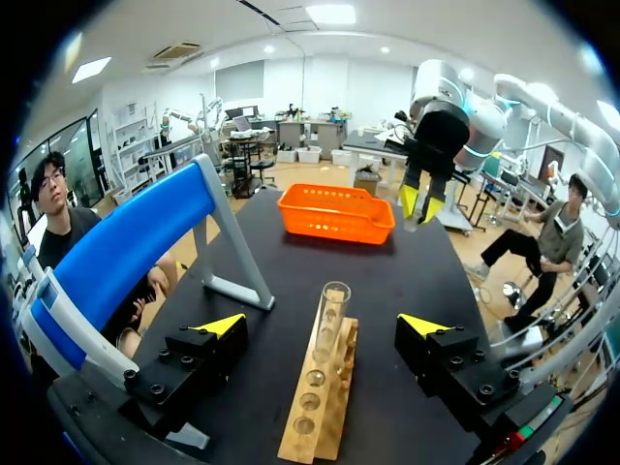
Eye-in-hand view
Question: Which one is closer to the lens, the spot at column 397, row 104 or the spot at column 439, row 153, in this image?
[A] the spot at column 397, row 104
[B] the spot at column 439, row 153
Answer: [B]

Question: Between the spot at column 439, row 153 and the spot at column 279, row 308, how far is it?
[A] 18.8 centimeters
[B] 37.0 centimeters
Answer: [B]

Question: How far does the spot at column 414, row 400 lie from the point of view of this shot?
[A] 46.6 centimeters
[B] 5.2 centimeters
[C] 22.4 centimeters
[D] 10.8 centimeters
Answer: [C]

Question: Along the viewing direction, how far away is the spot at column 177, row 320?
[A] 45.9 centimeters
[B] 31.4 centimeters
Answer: [B]

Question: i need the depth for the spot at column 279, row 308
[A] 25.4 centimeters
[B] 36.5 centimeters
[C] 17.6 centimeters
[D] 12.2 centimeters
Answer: [B]

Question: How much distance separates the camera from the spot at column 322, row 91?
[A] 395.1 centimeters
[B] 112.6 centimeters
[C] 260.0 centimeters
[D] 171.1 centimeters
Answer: [A]

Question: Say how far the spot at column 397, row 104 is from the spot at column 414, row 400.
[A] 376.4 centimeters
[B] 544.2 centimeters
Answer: [B]

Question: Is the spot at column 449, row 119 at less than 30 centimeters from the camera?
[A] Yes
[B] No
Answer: [A]

